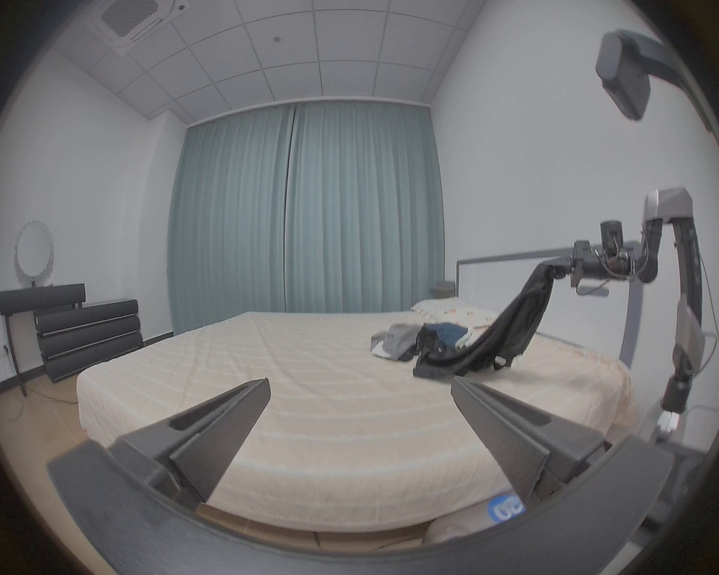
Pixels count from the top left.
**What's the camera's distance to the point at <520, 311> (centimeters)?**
43.1 cm.

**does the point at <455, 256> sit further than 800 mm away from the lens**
Yes.

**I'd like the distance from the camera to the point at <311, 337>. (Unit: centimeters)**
98.6 cm.

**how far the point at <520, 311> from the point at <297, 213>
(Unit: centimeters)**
197.3 cm.

